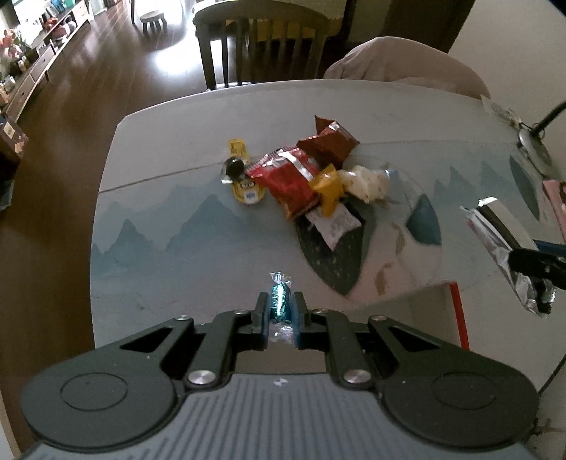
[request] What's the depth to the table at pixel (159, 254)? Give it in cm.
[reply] 33.6 cm
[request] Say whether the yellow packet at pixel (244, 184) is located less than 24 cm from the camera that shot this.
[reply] no
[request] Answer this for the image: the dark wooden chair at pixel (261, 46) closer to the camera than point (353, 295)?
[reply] no
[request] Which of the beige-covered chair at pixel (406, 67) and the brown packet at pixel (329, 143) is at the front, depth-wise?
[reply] the brown packet
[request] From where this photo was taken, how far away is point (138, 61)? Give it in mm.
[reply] 1612 mm
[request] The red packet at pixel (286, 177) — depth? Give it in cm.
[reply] 35.6 cm
